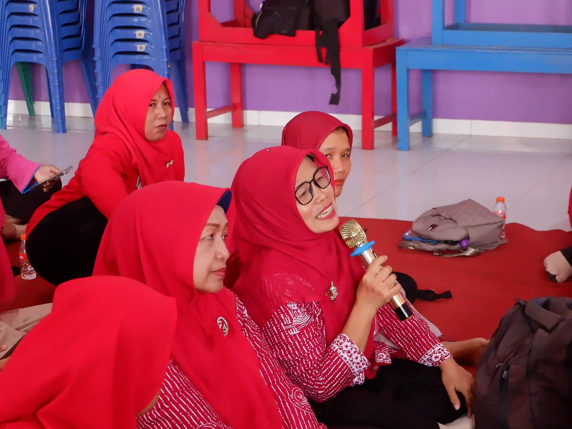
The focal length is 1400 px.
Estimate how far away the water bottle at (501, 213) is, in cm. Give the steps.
Edge pixels: (501, 196), (501, 239)
True size parallel to the image plane ≈ 15.8 cm
Apparent size = 239 − 196 = 43 px
Depth = focal length × true size ÷ apparent size = 1400 × 15.8 ÷ 43 = 514.4 cm
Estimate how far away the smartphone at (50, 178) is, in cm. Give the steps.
Edge pixels: (21, 192), (72, 168)
True size parallel to the image plane ≈ 19.8 cm
Apparent size = √((72 − 21)² + (192 − 168)²) = 56 px
Depth = focal length × true size ÷ apparent size = 1400 × 19.8 ÷ 56 = 495.0 cm
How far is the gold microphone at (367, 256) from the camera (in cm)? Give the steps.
Edge pixels: (343, 223), (412, 314)
True size parallel to the image plane ≈ 26.1 cm
Apparent size = √((412 − 343)² + (314 − 223)²) = 114 px
Depth = focal length × true size ÷ apparent size = 1400 × 26.1 ÷ 114 = 320.5 cm
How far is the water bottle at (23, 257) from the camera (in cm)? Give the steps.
Edge pixels: (22, 233), (33, 279)
True size parallel to the image plane ≈ 16.2 cm
Apparent size = √((33 − 22)² + (279 − 233)²) = 47 px
Depth = focal length × true size ÷ apparent size = 1400 × 16.2 ÷ 47 = 482.6 cm
